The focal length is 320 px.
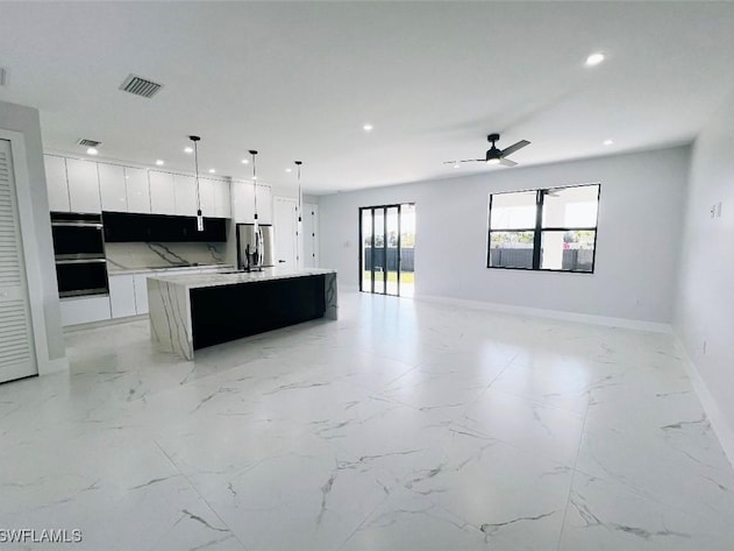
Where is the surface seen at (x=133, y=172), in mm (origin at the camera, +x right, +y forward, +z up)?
(-4079, 5630, 1784)

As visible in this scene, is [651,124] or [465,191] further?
[465,191]

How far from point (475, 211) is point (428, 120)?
3.50 metres

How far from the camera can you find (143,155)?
5176mm

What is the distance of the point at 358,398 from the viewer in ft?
9.44

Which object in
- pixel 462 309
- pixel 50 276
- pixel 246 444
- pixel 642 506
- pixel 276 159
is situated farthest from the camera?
pixel 462 309

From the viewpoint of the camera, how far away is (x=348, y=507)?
1.71 metres

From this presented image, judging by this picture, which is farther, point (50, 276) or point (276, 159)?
point (276, 159)

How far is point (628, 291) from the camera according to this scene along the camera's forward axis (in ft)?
17.1

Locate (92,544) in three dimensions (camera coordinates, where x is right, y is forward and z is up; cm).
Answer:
(-128, 150, -125)

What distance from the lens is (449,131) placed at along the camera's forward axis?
157 inches

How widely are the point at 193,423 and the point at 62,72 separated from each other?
2.99m

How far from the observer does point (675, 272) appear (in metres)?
4.82

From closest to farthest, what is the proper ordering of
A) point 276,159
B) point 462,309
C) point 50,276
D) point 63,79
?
point 63,79
point 50,276
point 276,159
point 462,309

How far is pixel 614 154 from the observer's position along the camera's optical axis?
5120 mm

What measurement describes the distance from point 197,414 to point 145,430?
0.35m

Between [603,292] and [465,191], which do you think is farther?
[465,191]

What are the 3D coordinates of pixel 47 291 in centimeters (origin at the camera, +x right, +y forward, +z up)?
(-342, 345, -18)

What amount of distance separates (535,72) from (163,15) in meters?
2.67

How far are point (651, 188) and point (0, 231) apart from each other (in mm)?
8146

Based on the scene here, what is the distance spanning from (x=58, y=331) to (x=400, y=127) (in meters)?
4.48

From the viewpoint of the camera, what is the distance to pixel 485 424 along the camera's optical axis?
2483mm

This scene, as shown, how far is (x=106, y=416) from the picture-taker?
2.59 meters
